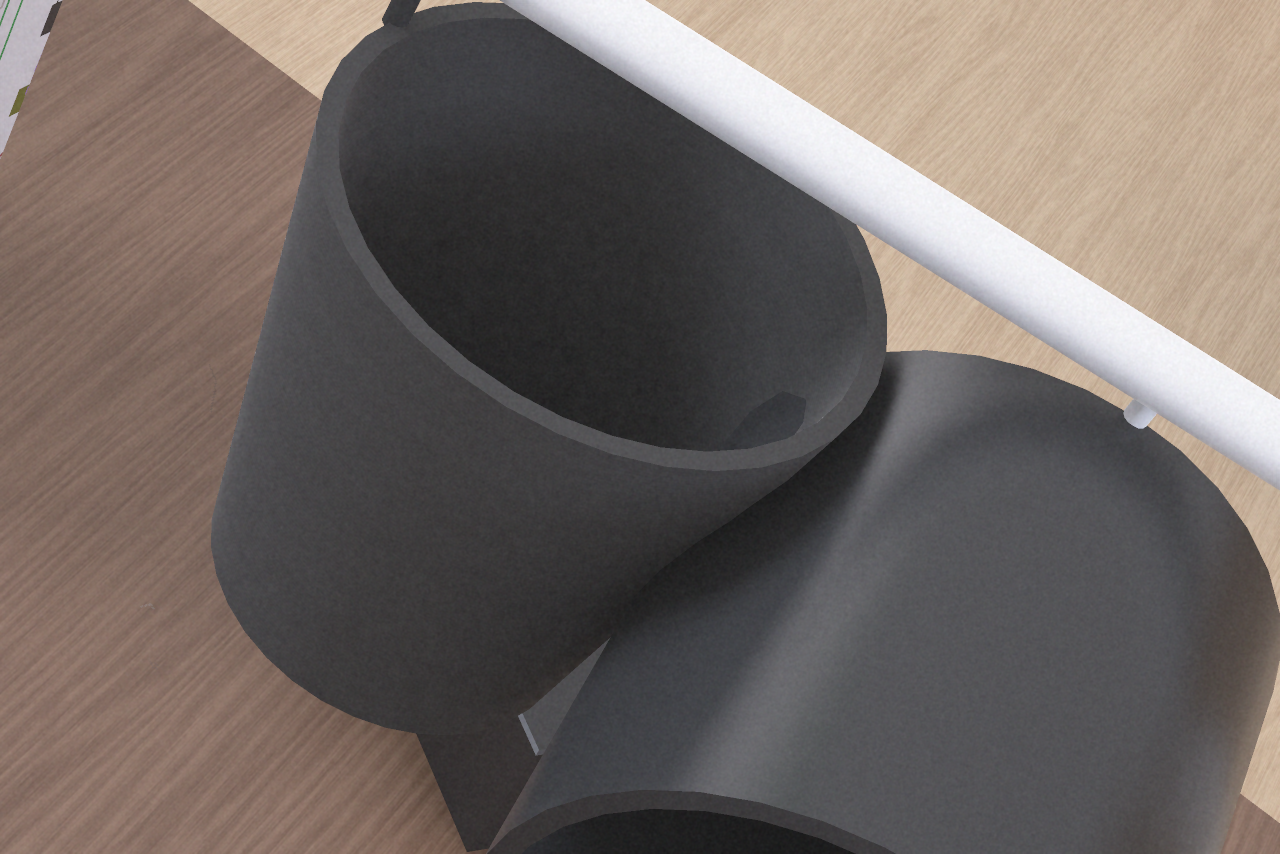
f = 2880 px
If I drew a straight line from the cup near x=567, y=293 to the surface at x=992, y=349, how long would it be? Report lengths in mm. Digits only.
1737
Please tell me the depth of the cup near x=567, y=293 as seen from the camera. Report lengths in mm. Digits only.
420
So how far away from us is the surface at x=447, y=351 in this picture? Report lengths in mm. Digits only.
342
